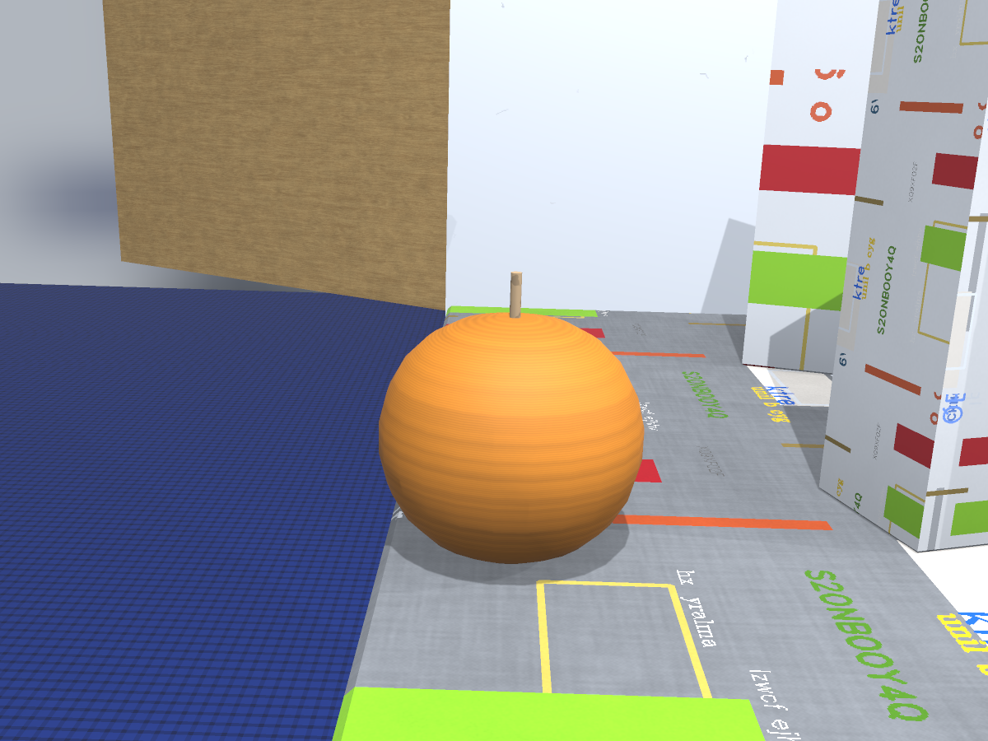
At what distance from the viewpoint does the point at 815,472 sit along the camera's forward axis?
29.5 centimetres

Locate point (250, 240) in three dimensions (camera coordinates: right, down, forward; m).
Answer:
(-1.181, -0.633, 4.902)

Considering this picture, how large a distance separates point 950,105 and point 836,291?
0.17m

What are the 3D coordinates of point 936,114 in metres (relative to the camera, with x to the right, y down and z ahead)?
(0.101, -0.058, 0.230)

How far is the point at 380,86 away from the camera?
4340mm

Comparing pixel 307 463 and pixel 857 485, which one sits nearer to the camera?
pixel 857 485

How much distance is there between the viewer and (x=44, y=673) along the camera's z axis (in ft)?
5.46

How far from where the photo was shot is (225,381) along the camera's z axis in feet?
10.83

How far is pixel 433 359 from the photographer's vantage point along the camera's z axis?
21.7 cm

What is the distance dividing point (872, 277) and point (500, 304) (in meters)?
0.42

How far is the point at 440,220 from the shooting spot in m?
4.34

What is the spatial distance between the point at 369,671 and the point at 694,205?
20.14 inches

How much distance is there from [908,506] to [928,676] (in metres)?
0.06

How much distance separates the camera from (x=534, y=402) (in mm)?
205

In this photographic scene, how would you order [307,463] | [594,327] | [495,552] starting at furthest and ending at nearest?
1. [307,463]
2. [594,327]
3. [495,552]

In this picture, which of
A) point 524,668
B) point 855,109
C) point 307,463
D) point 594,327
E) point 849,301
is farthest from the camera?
point 307,463

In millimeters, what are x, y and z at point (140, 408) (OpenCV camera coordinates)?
(-1052, 114, 3005)

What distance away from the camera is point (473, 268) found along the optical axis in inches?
26.07

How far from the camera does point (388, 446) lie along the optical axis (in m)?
0.22

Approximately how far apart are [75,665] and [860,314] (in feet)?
5.62

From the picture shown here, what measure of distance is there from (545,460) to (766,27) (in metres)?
0.50

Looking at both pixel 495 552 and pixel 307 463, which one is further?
pixel 307 463

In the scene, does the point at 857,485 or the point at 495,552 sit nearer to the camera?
the point at 495,552
